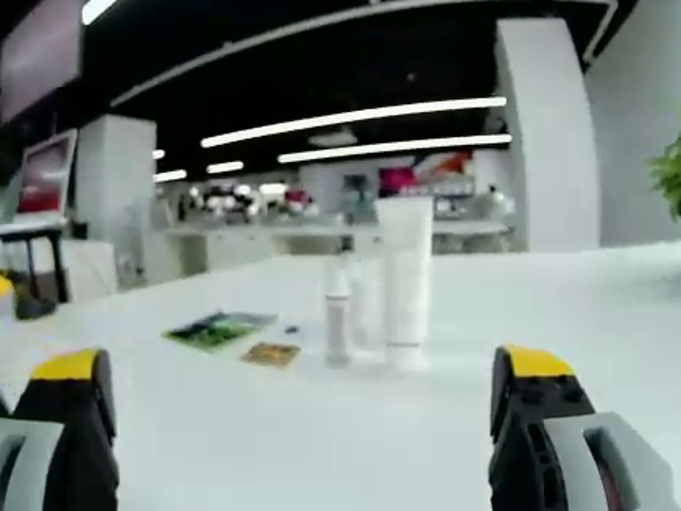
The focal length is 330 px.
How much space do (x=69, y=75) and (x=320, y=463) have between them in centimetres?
88.5

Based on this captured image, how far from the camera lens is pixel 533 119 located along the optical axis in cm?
223.2

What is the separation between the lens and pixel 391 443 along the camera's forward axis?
0.232 m

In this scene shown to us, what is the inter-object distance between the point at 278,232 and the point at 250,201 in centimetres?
217.4

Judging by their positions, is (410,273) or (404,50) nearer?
(410,273)

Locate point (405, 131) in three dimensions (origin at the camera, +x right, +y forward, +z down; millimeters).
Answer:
(1076, 4937, -1935)

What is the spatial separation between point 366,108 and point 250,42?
250.3 centimetres

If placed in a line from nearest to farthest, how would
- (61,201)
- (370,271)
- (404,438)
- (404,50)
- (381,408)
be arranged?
(404,438) < (381,408) < (61,201) < (370,271) < (404,50)

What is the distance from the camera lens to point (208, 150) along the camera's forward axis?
509.2 cm

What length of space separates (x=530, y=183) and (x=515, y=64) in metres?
1.021

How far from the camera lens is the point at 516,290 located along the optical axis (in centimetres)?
62.1

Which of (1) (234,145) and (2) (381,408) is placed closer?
(2) (381,408)

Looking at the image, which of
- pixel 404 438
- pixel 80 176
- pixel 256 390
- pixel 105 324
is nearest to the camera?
pixel 404 438

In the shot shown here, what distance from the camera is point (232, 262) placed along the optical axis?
303.7 cm

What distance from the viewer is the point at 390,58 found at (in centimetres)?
327.8

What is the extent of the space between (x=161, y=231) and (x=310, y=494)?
371.5 centimetres

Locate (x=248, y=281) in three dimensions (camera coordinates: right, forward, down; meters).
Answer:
(-0.246, 0.871, 0.073)

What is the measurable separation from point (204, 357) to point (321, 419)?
0.647ft

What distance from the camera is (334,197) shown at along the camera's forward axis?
531.2 cm

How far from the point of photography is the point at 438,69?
3472 millimetres

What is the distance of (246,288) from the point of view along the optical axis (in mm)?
779

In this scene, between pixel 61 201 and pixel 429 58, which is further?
pixel 429 58

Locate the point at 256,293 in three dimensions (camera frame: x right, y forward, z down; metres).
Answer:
(-0.187, 0.725, 0.088)
